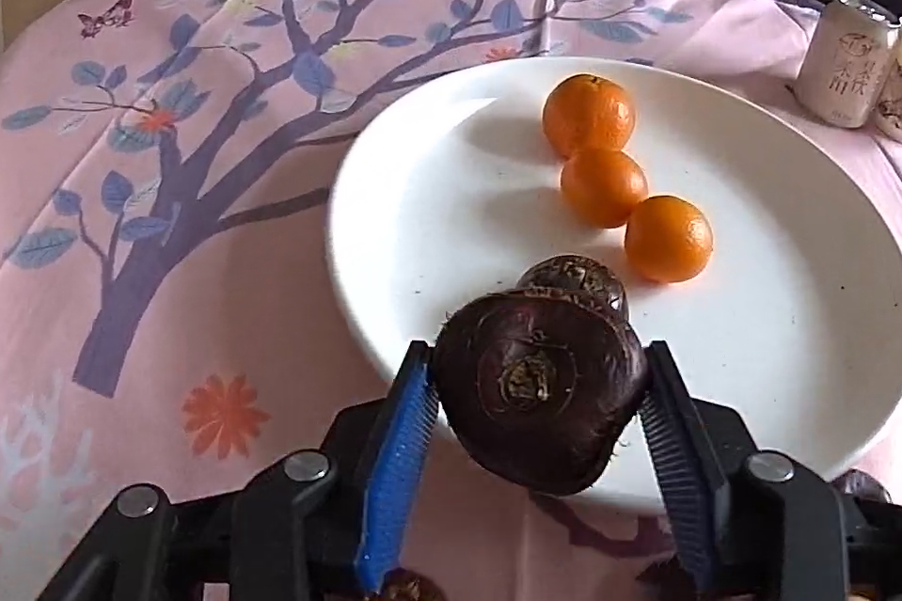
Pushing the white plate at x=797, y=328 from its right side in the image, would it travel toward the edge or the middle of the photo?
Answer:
the middle
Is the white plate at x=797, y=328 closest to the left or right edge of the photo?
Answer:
right
